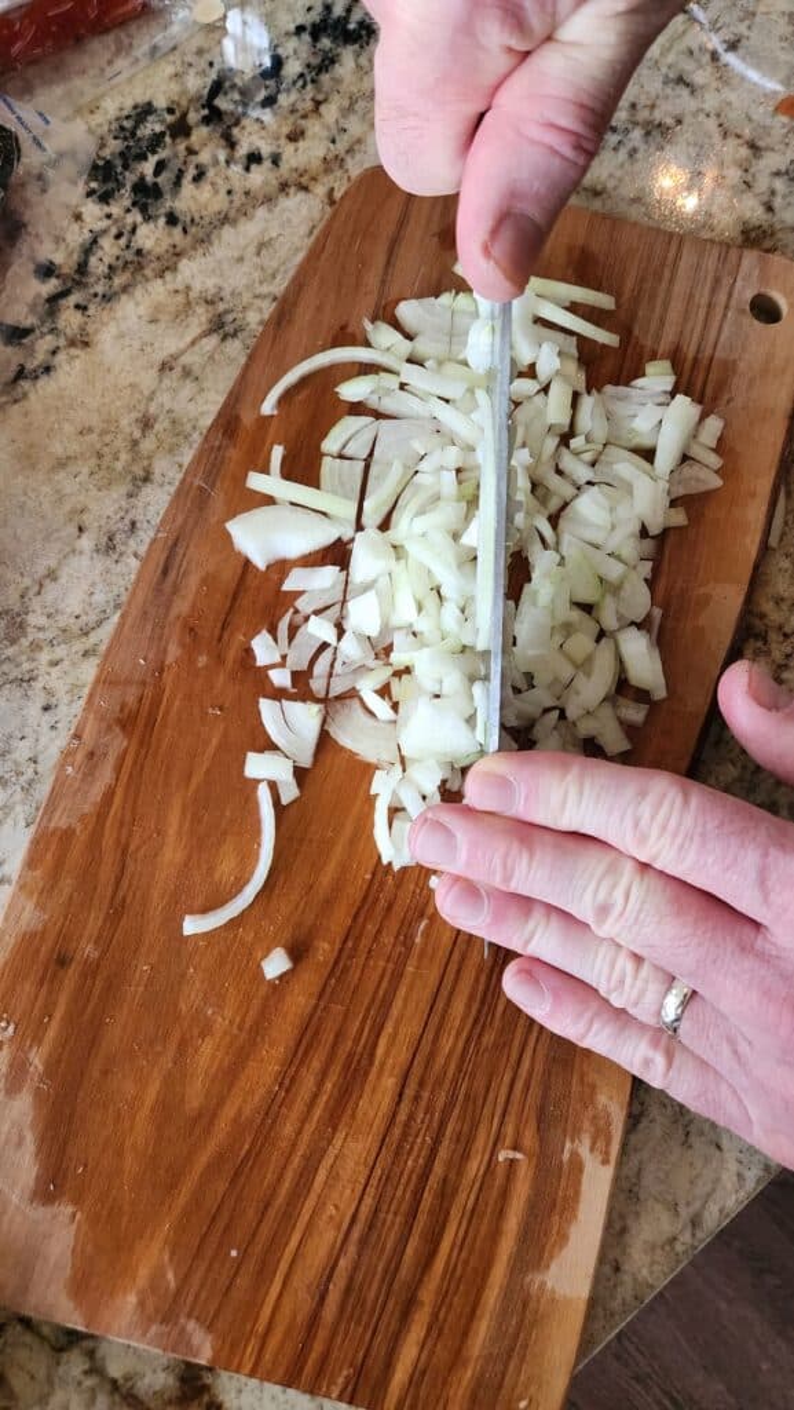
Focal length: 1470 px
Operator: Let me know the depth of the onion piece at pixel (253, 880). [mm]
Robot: ~457 millimetres
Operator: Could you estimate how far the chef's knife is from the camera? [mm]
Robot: ~450 millimetres
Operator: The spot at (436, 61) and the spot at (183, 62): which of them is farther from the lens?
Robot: the spot at (183, 62)
